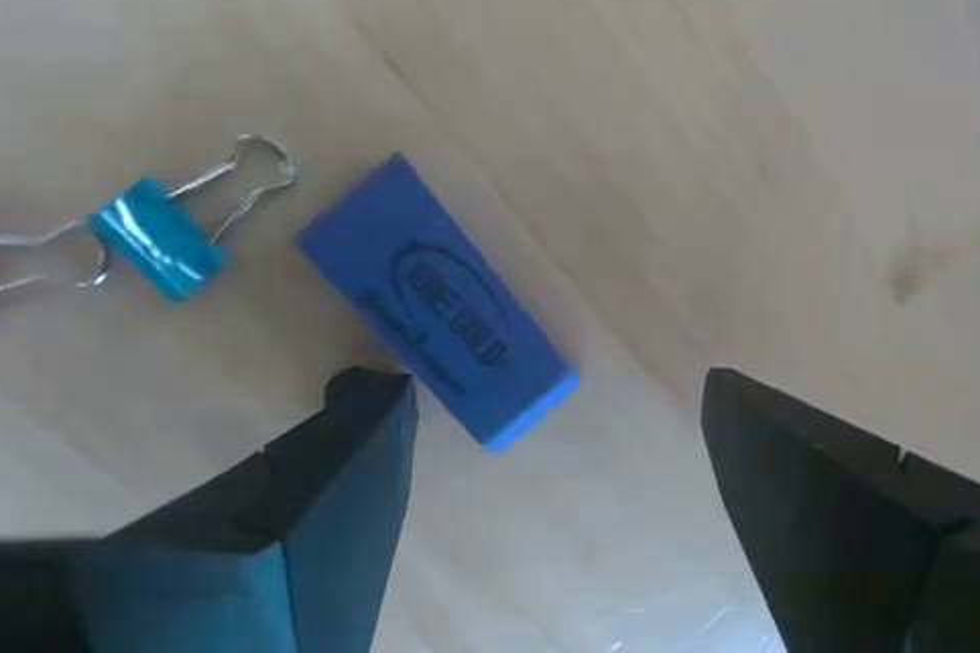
Scanning the picture left to right like English text, which would you reach first, the blue eraser at column 440, row 328 or the blue binder clip at column 169, row 241? Format: JSON
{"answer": "the blue binder clip"}
If you numbered the blue eraser at column 440, row 328 and the blue binder clip at column 169, row 241 from right to left, which would get number 1: the blue binder clip at column 169, row 241 or the blue eraser at column 440, row 328? Format: JSON
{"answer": "the blue eraser"}
